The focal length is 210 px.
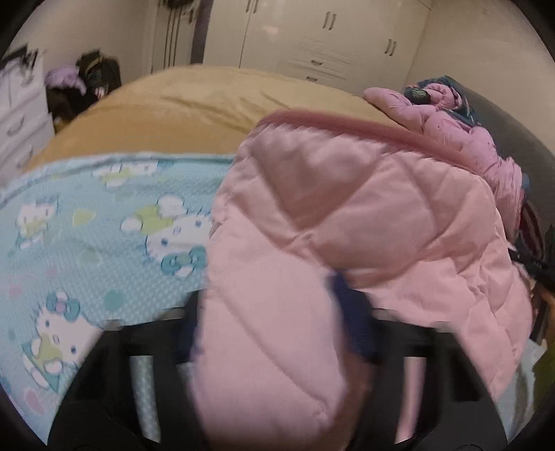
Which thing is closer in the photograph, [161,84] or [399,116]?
[161,84]

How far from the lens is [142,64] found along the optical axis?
1.802m

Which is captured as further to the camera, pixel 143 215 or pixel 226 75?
pixel 226 75

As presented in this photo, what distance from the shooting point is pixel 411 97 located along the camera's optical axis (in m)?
1.009

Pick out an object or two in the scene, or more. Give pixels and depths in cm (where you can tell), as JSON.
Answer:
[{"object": "jacket", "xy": [364, 222]}, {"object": "printed sheet", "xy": [97, 222], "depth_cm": 18.1}]

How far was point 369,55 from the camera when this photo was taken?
168.2 cm

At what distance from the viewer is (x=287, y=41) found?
1.578 m

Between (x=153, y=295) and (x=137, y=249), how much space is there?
5.3cm

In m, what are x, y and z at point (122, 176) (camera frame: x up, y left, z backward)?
(0.063, 0.217, -0.237)

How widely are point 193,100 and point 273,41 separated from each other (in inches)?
72.05

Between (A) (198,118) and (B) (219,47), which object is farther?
(B) (219,47)

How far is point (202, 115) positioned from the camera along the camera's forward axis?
43.1cm

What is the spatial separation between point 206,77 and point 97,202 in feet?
2.763

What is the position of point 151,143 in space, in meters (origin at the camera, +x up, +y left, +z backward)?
(0.136, 0.220, -0.309)

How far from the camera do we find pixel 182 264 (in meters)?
0.186

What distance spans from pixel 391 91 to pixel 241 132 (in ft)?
4.146

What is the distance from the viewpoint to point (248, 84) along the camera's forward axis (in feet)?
2.534

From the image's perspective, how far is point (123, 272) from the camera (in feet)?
0.523
